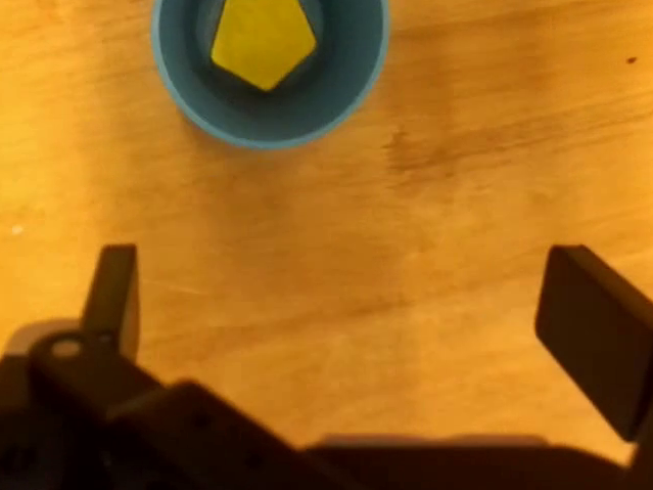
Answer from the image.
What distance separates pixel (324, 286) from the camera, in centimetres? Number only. 35.7
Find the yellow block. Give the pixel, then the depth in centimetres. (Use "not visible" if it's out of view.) (263, 37), 31.5 cm
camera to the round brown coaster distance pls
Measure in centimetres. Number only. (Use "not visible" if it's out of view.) not visible
